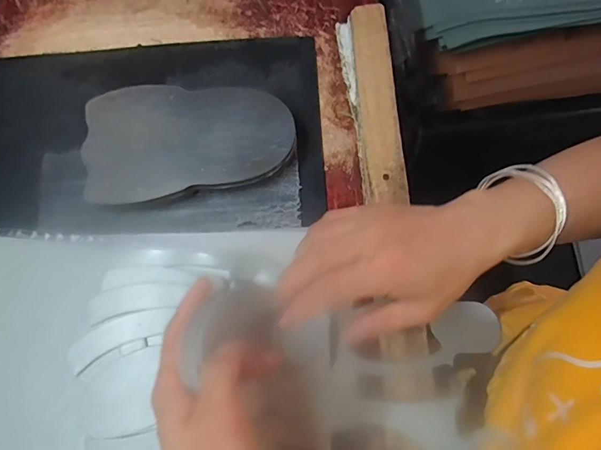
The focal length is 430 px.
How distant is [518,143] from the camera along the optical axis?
3.481 ft

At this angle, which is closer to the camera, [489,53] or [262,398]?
[262,398]

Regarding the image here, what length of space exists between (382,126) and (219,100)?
153 mm

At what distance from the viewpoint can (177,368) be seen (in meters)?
0.242

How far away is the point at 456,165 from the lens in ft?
3.614

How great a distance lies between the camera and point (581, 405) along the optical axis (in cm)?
20.8

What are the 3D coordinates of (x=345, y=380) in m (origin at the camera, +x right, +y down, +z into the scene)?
(0.034, 0.120, 0.323)

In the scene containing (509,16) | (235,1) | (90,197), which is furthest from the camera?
(509,16)

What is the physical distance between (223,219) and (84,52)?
0.239 metres

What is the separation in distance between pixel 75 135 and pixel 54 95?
57 mm

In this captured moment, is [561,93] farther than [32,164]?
Yes

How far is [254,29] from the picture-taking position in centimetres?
45.7

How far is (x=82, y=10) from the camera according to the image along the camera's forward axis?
0.476m

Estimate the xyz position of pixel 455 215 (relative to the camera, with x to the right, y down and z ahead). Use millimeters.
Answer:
(99, -6, 266)

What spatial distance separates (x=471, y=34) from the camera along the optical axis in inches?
28.72

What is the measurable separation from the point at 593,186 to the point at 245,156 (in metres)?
0.276

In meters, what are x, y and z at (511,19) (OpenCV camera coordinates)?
(0.361, -0.350, 0.718)

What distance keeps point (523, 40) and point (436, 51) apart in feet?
0.501

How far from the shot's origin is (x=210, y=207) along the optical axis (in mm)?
395

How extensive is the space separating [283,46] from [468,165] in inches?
32.01

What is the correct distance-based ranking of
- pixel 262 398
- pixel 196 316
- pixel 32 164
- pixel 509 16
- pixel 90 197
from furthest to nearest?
1. pixel 509 16
2. pixel 32 164
3. pixel 90 197
4. pixel 262 398
5. pixel 196 316

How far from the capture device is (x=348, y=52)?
0.435m
